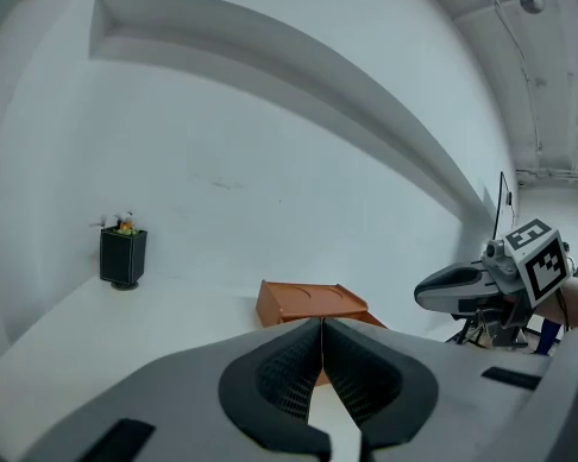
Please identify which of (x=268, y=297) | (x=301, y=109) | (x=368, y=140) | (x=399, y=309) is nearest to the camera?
(x=268, y=297)

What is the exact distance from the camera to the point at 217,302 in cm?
46.0

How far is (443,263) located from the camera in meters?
1.068

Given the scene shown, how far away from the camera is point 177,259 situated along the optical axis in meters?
0.508

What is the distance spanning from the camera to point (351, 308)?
0.430 metres

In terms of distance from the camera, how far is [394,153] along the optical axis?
2.434 feet

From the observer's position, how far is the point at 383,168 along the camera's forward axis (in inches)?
28.60

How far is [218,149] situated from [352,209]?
1.740 ft

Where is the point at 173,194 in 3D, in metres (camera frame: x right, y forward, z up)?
(-0.335, 0.482, 0.104)

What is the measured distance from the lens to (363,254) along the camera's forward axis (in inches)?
29.35

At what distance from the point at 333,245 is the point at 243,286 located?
1.196ft

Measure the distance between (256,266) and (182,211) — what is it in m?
0.280

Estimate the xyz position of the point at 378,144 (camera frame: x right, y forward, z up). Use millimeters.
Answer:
(395, 701, 401)

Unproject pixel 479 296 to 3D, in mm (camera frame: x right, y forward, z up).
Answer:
(204, 122, -73)

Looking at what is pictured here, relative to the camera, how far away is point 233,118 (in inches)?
19.88

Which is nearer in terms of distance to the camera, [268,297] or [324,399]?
[324,399]

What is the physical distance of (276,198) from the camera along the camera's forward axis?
584 mm

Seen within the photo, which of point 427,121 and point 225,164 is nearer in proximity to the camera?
point 225,164

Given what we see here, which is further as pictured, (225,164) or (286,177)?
(286,177)

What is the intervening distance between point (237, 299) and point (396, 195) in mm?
824

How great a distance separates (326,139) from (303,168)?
14.9 cm

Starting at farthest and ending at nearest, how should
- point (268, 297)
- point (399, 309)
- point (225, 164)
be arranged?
point (399, 309) → point (225, 164) → point (268, 297)

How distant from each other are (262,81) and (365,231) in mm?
703
